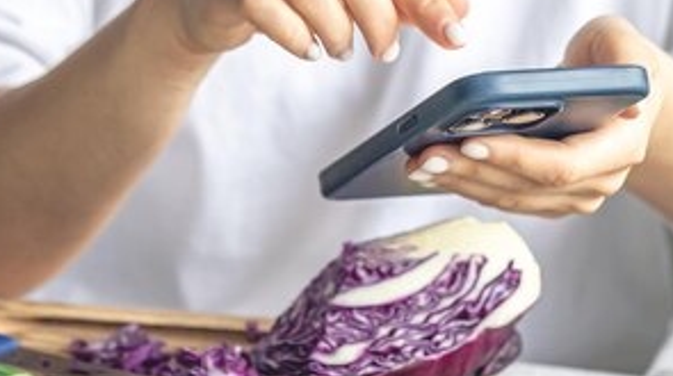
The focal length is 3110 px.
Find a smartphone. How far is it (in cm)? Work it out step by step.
Pixel: (484, 119)
Edge pixels: (320, 176), (646, 71)
Apparent span = √((646 - 320)² + (176 - 71)²) = 342 px
True span ≈ 15.8 cm
Depth = focal length · true span / apparent span = 3110 · 15.8 / 342 = 143.7 cm
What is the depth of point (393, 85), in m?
1.986
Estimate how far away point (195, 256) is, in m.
2.039
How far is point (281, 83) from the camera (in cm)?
198.4
